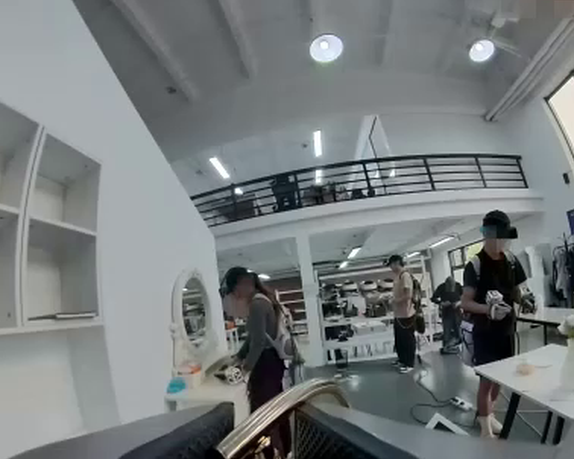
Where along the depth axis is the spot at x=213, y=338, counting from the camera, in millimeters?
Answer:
I'd say 1812 mm.
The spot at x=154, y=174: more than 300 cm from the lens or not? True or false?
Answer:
false
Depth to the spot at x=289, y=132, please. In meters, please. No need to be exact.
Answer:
Close to 5.05 m.
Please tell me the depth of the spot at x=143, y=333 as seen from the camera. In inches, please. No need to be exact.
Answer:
Estimated at 41 in.
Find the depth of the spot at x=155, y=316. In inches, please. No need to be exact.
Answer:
Roughly 47 in from the viewpoint.
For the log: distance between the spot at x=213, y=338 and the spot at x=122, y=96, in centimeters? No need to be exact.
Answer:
It's about 202 cm.
